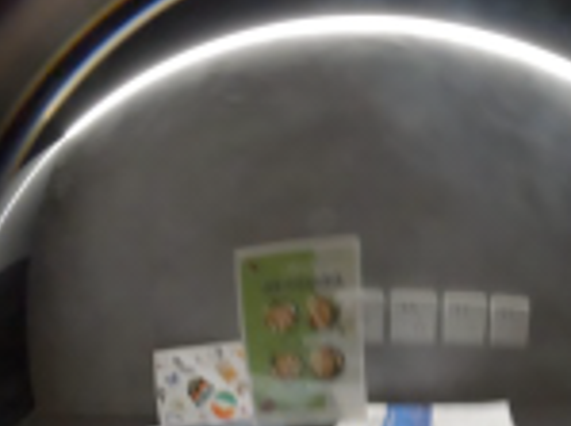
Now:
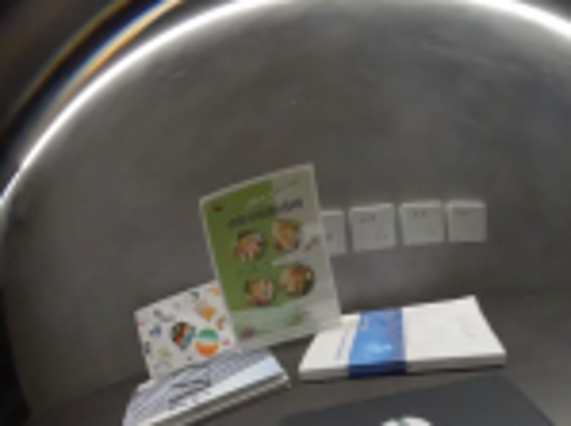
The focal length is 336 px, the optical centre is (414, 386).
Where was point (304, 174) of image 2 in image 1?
[350, 250]
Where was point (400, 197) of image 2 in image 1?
[444, 285]
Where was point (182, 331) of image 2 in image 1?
[199, 387]
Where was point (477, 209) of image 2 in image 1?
[521, 312]
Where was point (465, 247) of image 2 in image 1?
[504, 349]
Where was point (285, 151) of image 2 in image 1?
[332, 217]
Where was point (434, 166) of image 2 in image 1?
[484, 259]
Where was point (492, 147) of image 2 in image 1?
[544, 243]
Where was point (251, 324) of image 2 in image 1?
[271, 396]
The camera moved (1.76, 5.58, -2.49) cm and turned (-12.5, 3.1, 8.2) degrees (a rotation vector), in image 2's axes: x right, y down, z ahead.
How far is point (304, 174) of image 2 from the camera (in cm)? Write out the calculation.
Same point in image 1: (350, 250)
Lens distortion: too large to triangulate
Depth by eye ~ 46.4 cm
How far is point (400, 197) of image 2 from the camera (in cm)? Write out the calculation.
Same point in image 1: (444, 285)
Lens distortion: too large to triangulate
Depth by eye ~ 60.1 cm
